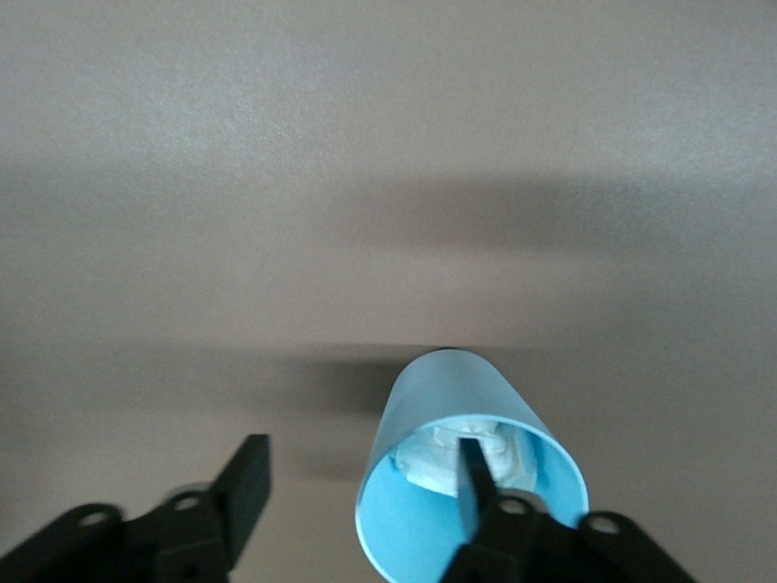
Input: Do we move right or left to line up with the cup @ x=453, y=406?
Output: Right.
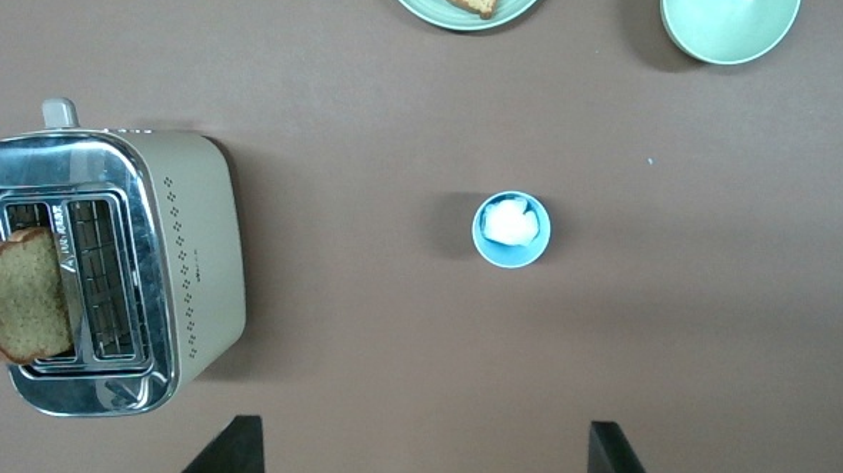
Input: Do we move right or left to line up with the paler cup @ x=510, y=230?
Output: Right.
